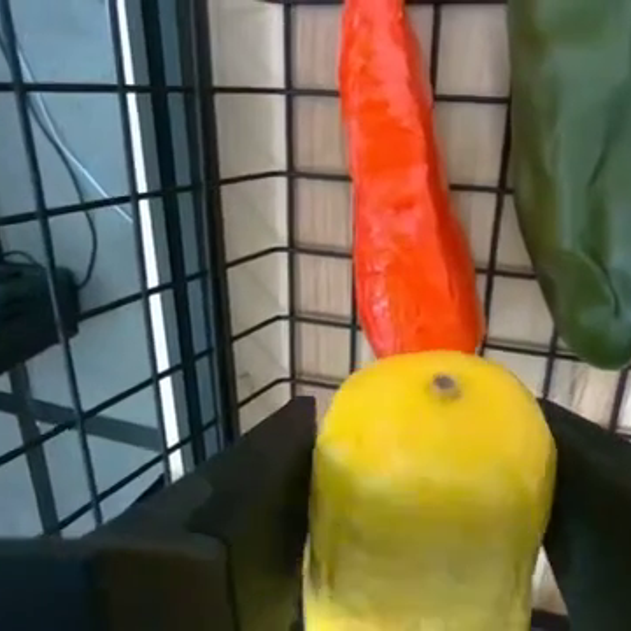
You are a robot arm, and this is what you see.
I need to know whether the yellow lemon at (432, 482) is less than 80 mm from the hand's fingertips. Yep
